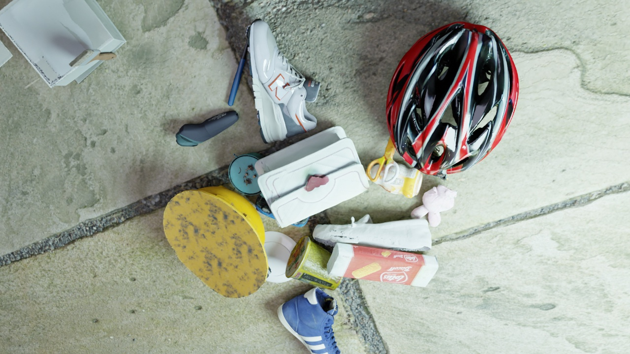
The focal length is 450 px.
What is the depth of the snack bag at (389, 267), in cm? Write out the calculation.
Edge pixels: (330, 257), (436, 271)
Actual size across the view ≈ 22.4 cm
Size in pixels = √((436 - 330)² + (271 - 257)²) = 107 px
Depth = focal length · actual size / size in pixels = 450 · 22.4 / 107 = 94.2 cm
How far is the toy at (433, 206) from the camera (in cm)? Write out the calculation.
Edge pixels: (455, 190), (430, 226)
Actual size across the view ≈ 8.7 cm
Size in pixels = √((455 - 430)² + (226 - 190)²) = 44 px
Depth = focal length · actual size / size in pixels = 450 · 8.7 / 44 = 89.0 cm
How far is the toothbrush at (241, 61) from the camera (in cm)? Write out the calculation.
Edge pixels: (250, 26), (229, 106)
Actual size across the view ≈ 16.5 cm
Size in pixels = √((250 - 229)² + (106 - 26)²) = 83 px
Depth = focal length · actual size / size in pixels = 450 · 16.5 / 83 = 89.5 cm
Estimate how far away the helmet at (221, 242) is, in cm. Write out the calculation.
Edge pixels: (221, 186), (221, 295)
Actual size across the view ≈ 23.3 cm
Size in pixels = 295 - 186 = 109 px
Depth = focal length · actual size / size in pixels = 450 · 23.3 / 109 = 96.2 cm
